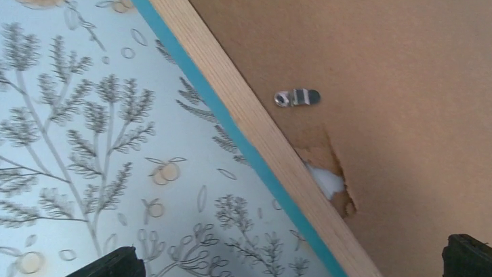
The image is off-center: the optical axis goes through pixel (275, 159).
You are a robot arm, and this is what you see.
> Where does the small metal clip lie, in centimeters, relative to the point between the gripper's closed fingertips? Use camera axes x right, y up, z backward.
(1.2, 7.1, -7.7)
